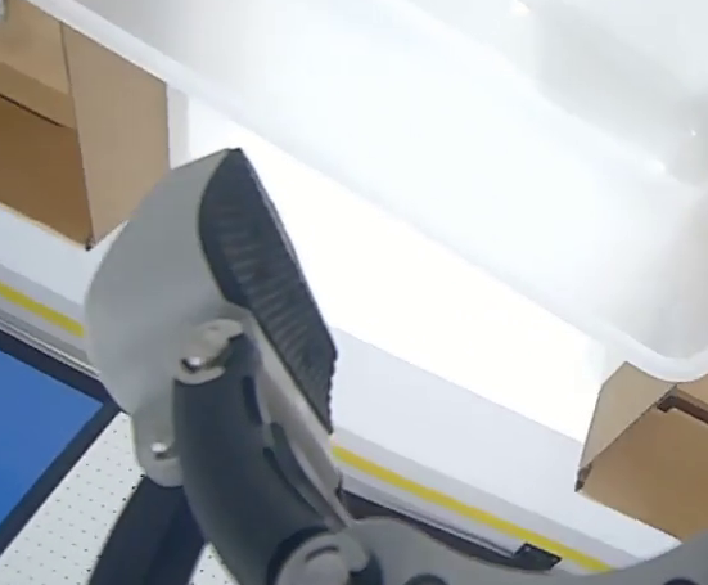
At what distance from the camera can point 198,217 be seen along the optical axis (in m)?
0.10

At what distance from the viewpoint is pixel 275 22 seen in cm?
24.1

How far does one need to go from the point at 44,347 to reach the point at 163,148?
1.92 m

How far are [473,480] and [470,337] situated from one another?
5.050 ft

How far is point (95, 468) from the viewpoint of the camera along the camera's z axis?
6.389 ft

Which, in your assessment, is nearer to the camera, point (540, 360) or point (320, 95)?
point (320, 95)

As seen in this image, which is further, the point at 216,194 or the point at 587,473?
the point at 587,473

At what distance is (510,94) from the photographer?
26.0 centimetres

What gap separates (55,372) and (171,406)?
2.15m

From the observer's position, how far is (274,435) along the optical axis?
0.09m

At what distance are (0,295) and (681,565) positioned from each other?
221.2 cm

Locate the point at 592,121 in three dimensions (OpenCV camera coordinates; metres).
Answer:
(0.103, -0.074, 0.252)

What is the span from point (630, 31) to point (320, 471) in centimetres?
21.0

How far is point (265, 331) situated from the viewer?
10.1 cm

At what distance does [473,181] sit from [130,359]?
0.542ft

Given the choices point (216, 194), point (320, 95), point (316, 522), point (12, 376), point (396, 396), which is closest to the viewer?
point (316, 522)

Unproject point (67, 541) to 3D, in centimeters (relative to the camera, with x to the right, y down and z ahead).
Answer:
(-69.1, 60.5, 183.7)

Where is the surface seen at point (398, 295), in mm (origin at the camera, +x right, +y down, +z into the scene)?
(29, 2, 412)

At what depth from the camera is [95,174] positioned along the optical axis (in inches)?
13.88

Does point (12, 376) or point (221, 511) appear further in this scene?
point (12, 376)

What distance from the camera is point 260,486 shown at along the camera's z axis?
3.22 inches

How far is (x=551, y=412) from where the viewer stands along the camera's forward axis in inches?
17.03

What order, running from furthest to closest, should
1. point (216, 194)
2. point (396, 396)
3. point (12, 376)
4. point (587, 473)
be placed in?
point (12, 376) → point (396, 396) → point (587, 473) → point (216, 194)
